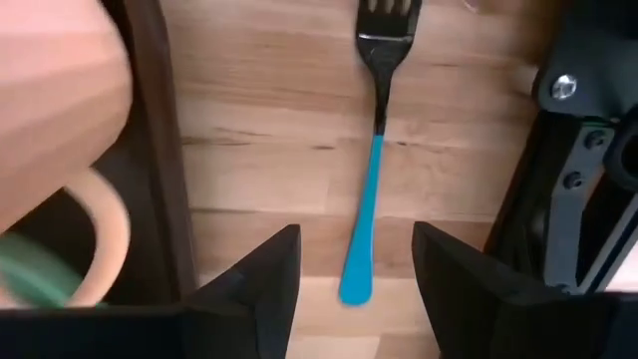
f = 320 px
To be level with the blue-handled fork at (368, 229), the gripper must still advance 59 millimetres.
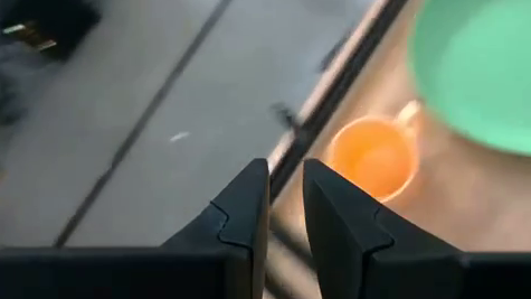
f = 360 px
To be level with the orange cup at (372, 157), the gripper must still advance 287 millimetres.
